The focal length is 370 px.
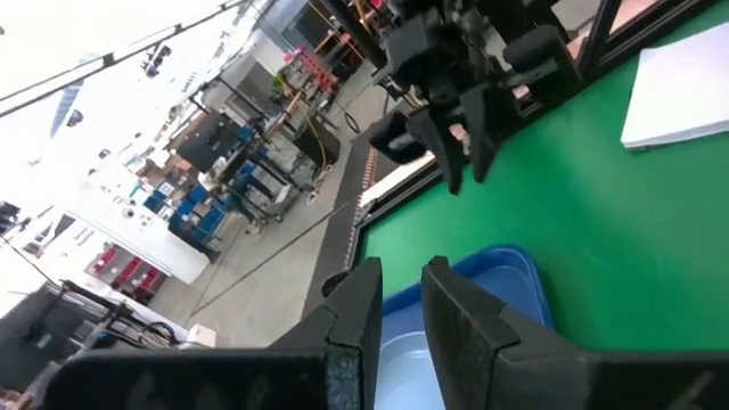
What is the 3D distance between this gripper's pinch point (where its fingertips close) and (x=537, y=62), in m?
0.25

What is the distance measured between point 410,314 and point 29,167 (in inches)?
231.60

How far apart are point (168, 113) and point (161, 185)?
102.5cm

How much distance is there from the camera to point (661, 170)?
385 millimetres

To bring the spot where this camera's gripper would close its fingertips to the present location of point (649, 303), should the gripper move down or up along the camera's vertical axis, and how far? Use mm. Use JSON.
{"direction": "down", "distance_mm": 62}

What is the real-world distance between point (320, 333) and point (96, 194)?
240.20 inches

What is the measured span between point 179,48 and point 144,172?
5.918 ft

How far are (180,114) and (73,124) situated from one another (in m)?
1.28

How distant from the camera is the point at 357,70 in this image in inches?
216.54

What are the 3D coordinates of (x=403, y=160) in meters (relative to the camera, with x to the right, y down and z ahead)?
(0.040, -0.054, 0.407)

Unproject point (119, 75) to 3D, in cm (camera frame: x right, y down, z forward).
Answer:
(-332.8, -178.3, 488.6)

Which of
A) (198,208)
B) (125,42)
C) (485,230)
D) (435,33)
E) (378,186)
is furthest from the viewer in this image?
(198,208)

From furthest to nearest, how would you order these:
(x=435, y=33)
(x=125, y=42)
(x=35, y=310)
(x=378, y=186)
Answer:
(x=125, y=42) → (x=35, y=310) → (x=378, y=186) → (x=435, y=33)

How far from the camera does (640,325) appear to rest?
0.31 m

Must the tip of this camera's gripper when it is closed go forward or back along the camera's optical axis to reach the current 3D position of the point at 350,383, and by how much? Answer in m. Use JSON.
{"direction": "back", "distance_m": 0.063}

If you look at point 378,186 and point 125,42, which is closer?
point 378,186

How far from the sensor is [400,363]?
47.0 cm

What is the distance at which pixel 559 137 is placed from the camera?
54.0 cm

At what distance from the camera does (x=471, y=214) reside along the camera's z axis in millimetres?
582

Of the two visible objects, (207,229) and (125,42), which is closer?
(125,42)

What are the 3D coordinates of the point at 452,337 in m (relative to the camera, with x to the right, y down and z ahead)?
(0.018, 0.027, 0.077)

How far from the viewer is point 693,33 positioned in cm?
47.3

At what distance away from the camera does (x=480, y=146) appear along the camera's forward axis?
0.31 m

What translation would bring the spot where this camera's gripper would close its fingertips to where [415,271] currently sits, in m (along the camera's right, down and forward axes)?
(0.066, 0.082, 0.485)

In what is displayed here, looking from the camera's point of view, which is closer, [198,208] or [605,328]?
[605,328]

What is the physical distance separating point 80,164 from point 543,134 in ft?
19.41

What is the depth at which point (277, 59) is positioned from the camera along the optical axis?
534.3 cm
